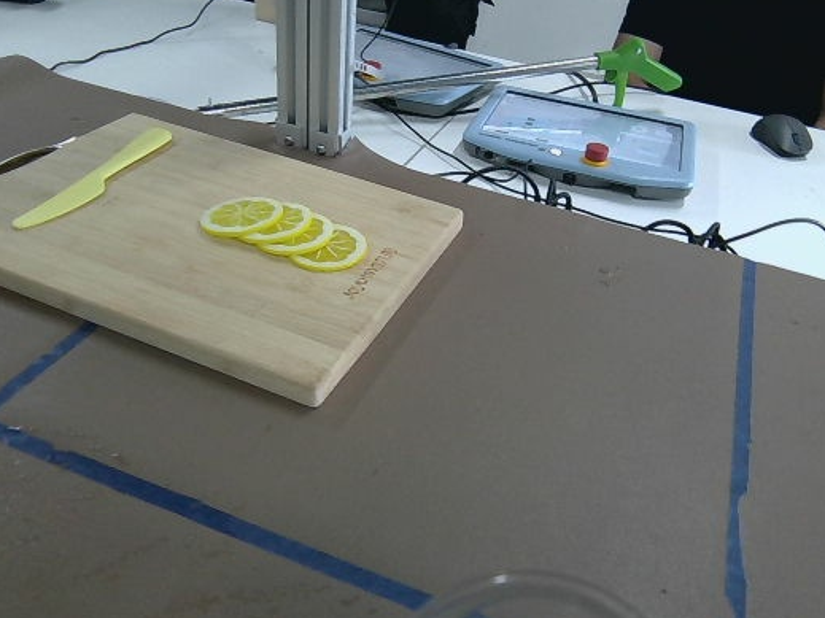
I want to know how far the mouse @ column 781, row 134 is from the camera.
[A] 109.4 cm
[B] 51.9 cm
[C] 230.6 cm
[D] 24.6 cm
A
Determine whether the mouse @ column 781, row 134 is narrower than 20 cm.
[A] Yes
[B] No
A
